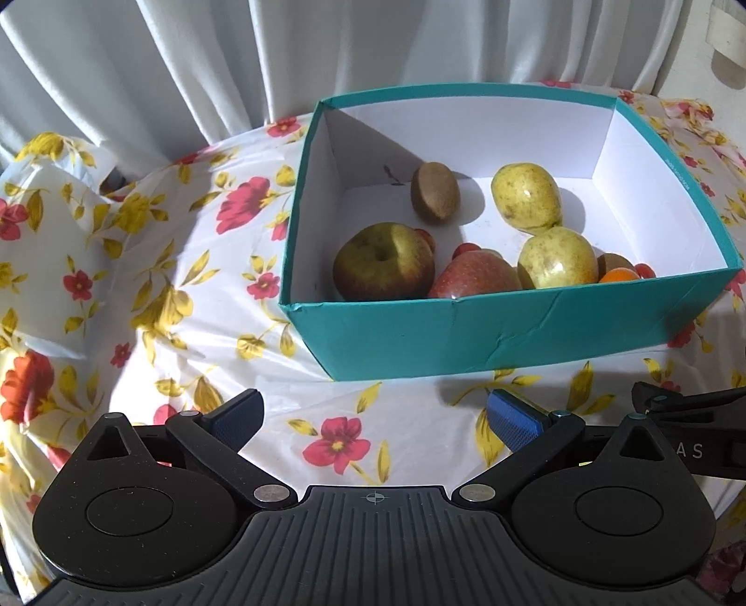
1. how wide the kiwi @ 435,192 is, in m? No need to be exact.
0.04 m
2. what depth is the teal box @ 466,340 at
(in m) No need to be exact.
0.18 m
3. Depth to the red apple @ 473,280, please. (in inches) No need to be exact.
8 in
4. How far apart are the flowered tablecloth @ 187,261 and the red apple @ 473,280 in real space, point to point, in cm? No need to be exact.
29 cm
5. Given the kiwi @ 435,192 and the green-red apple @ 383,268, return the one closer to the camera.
the green-red apple
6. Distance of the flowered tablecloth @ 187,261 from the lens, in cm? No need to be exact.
33 cm
